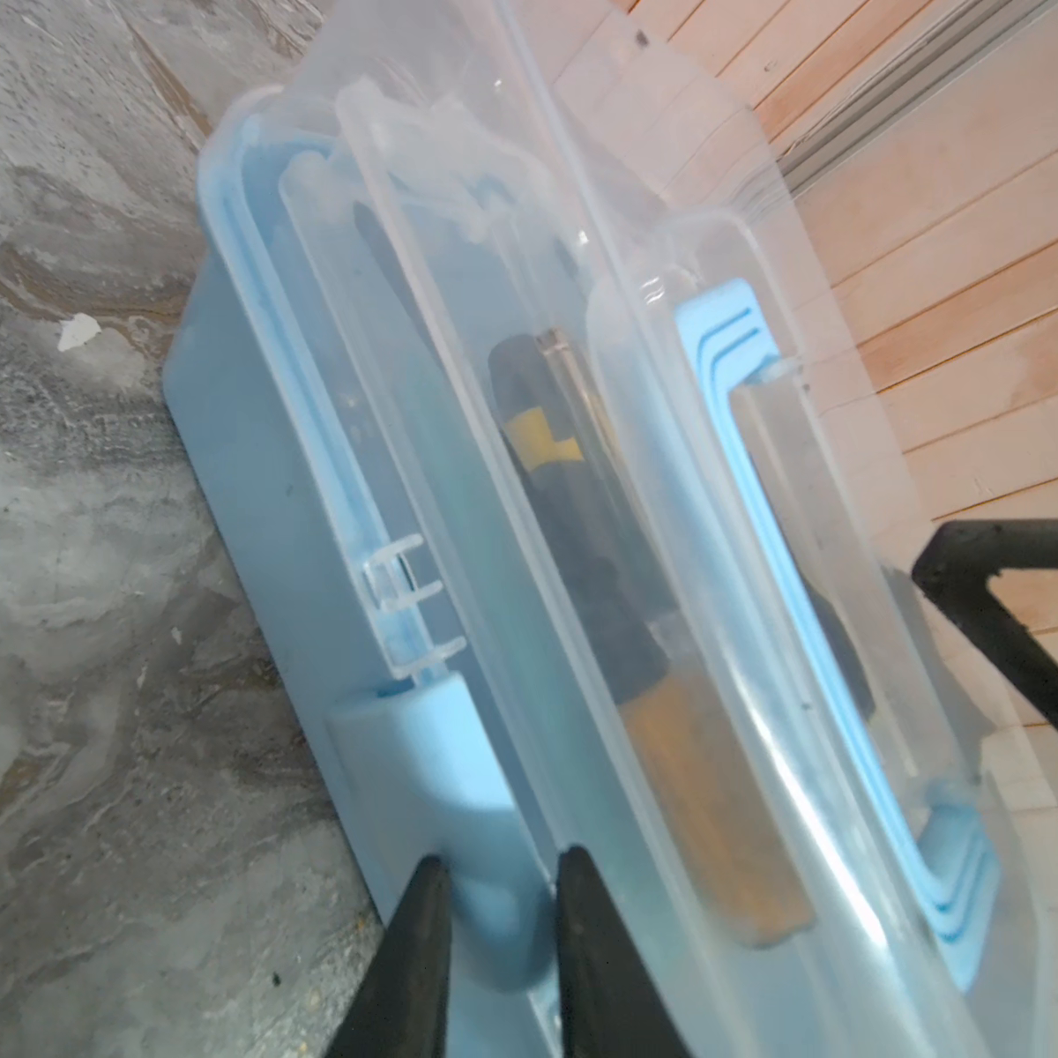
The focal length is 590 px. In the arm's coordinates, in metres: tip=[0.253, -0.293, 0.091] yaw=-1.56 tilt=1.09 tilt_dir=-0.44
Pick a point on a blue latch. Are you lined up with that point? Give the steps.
Blue latch: pixel (460, 761)
Going straight down, the gripper lands at: (498, 888)
Error right in the image ≈ -0.008 m
Error up in the image ≈ 0.017 m
Image right, in the arm's axes = (cos(yaw), sin(yaw)) = (cos(-1.56), sin(-1.56)) = (0.011, -1.000)
Image up, in the arm's axes = (-sin(yaw), cos(yaw)) = (1.000, 0.011)
Move = error right × image right + error up × image up = -0.008 × (0.011, -1.000) + 0.017 × (1.000, 0.011) = (0.017, 0.008) m
New position = tip + move = (0.253, -0.293) + (0.017, 0.008) = (0.270, -0.285) m
Length of the move = √(0.017² + 0.008²) = 0.019 m
Lined up (within 0.02 m)? 0.019 < 0.02, so yes
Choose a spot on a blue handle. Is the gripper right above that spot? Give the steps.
Blue handle: pixel (745, 367)
Going straight down, the gripper lands at: (498, 888)
Error right in the image ≈ 0.019 m
Error up in the image ≈ 0.079 m
Image right, in the arm's axes = (cos(yaw), sin(yaw)) = (cos(-1.56), sin(-1.56)) = (0.011, -1.000)
Image up, in the arm's axes = (-sin(yaw), cos(yaw)) = (1.000, 0.011)
Move = error right × image right + error up × image up = 0.019 × (0.011, -1.000) + 0.079 × (1.000, 0.011) = (0.079, -0.018) m
New position = tip + move = (0.253, -0.293) + (0.079, -0.018) = (0.332, -0.311) m
Length of the move = √(0.079² + (-0.018)²) = 0.081 m
Lined up (within 0.02 m)? 0.081 ≥ 0.02, so no
